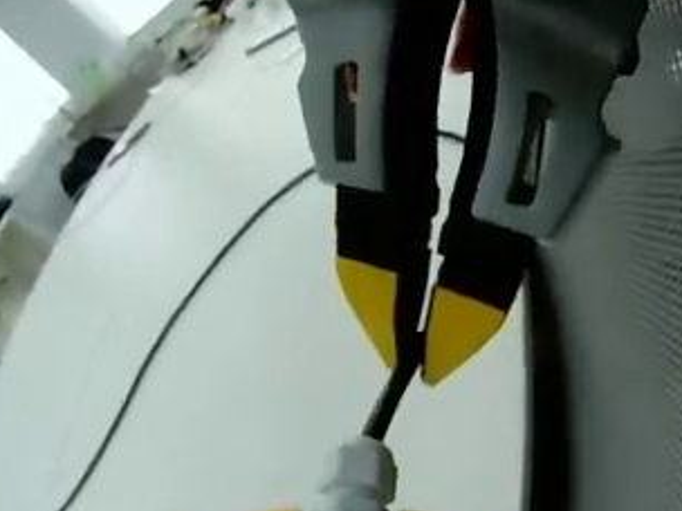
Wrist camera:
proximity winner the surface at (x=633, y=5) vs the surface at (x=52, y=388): the surface at (x=633, y=5)
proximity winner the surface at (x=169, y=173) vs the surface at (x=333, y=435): the surface at (x=333, y=435)
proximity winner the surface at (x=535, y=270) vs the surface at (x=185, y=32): the surface at (x=535, y=270)
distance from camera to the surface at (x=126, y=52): 249 cm
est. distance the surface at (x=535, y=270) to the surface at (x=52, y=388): 70 cm
